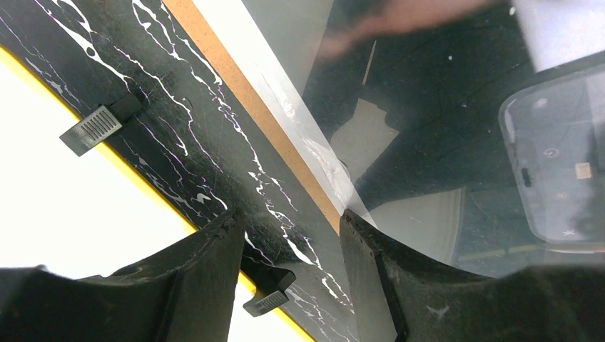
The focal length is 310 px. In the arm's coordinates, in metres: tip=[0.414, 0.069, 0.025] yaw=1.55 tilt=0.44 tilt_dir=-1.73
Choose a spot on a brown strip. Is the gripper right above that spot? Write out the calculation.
Brown strip: pixel (282, 142)
Going straight down, the gripper lands at: (301, 193)
Gap right in the picture ≈ -0.010 m
Gap up in the picture ≈ 0.033 m
Picture right, in the arm's axes = (cos(yaw), sin(yaw)) = (cos(1.55), sin(1.55)) = (0.021, 1.000)
Picture up, in the arm's axes = (-sin(yaw), cos(yaw)) = (-1.000, 0.021)
Move = gap right * picture right + gap up * picture up = -0.010 * (0.021, 1.000) + 0.033 * (-1.000, 0.021) = (-0.033, -0.009) m
Goal = tip + move = (0.414, 0.069) + (-0.033, -0.009) = (0.381, 0.060) m
Length of the move = sqrt((-0.033)^2 + (-0.009)^2) = 0.034 m
Lined up (within 0.02 m)? 0.034 >= 0.02, so no
